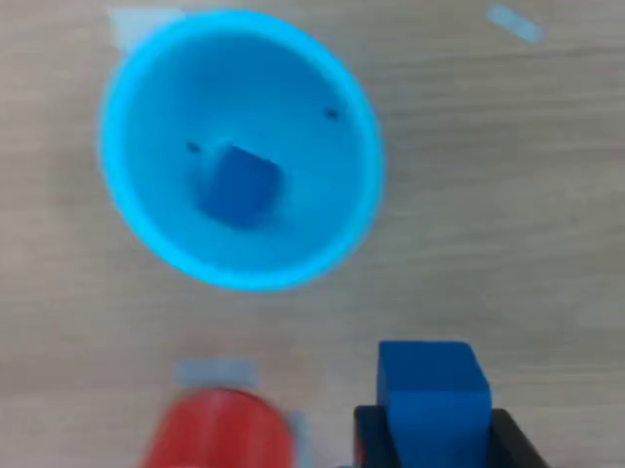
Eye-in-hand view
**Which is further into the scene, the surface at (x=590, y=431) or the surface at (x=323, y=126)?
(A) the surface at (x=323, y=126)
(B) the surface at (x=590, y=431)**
(B) the surface at (x=590, y=431)

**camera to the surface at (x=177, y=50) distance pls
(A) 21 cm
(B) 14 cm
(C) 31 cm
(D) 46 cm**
(A) 21 cm

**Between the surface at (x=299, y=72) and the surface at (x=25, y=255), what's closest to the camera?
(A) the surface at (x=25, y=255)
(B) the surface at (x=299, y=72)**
(B) the surface at (x=299, y=72)

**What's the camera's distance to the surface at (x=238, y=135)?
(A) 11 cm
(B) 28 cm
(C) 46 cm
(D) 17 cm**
(B) 28 cm

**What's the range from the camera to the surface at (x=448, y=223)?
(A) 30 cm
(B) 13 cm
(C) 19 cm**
(A) 30 cm

